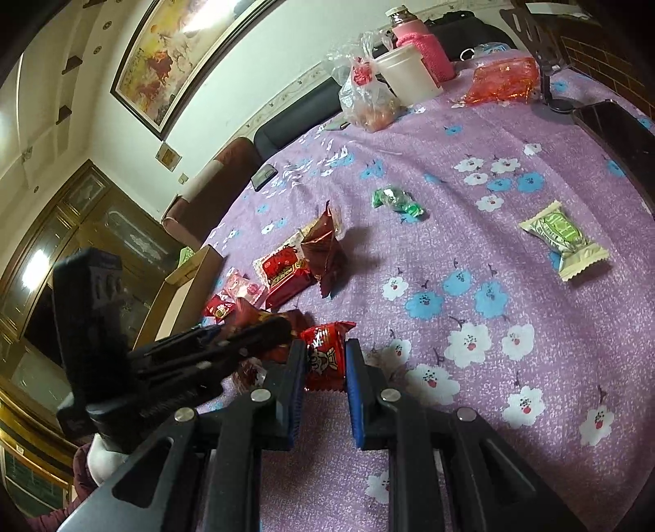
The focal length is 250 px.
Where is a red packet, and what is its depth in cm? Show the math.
Position in the image: (326, 374)
Edges: (327, 323), (327, 389)
Apparent size = 389 − 323 = 66 px
Physical size ≈ 3.2 cm
Distance = focal length × physical size ÷ apparent size = 250 × 3.2 ÷ 66 = 12.1 cm
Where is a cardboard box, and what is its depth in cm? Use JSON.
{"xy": [178, 318], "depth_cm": 32.4}
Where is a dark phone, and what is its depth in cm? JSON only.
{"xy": [267, 172], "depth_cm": 63.7}
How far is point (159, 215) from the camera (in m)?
2.89
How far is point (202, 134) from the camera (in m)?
1.82
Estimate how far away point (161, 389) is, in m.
0.09
